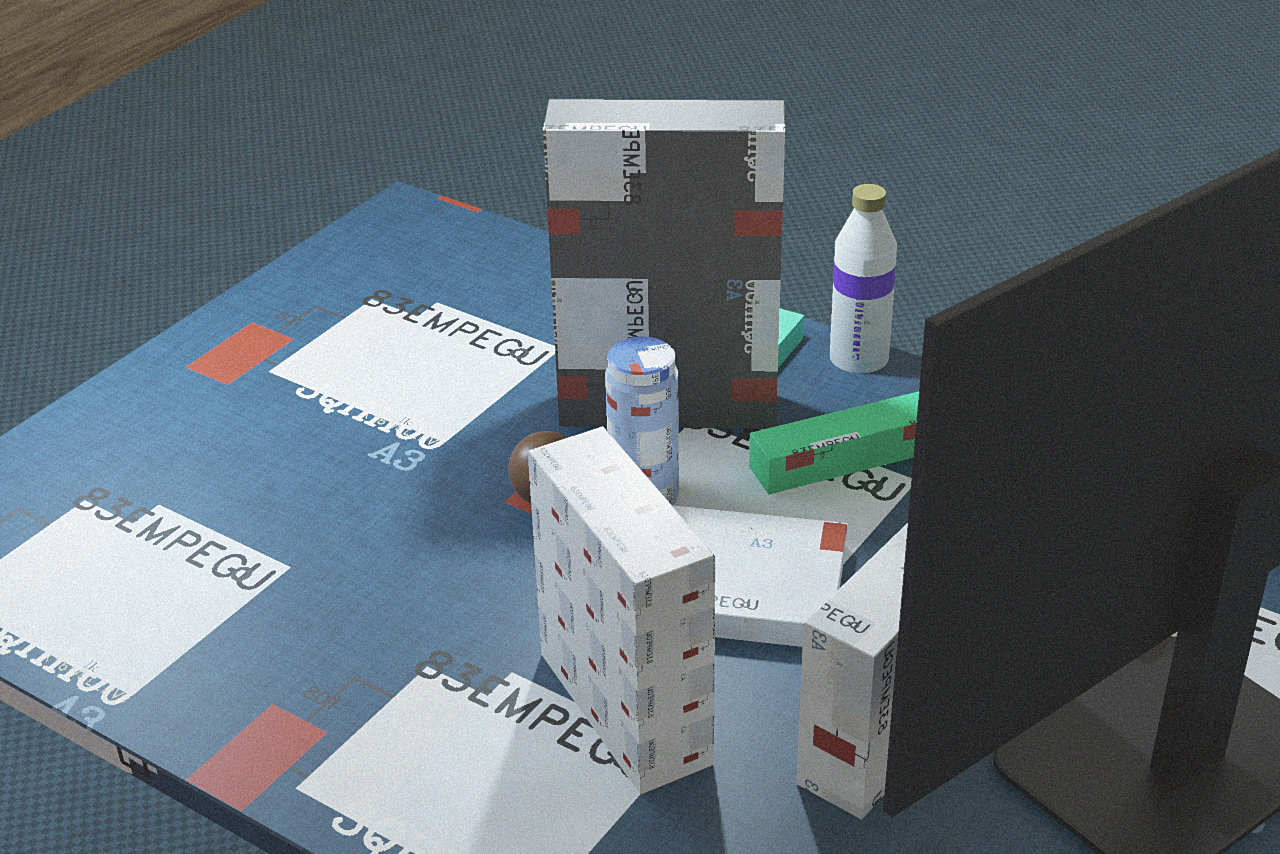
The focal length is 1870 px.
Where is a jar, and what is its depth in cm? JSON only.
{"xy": [645, 408], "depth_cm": 155.9}
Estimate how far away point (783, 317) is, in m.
1.835
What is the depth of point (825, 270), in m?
3.317
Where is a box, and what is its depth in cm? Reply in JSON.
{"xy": [834, 444], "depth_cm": 164.9}
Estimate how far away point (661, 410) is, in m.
1.566
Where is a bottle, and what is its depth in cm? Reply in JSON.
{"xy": [863, 285], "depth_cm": 174.5}
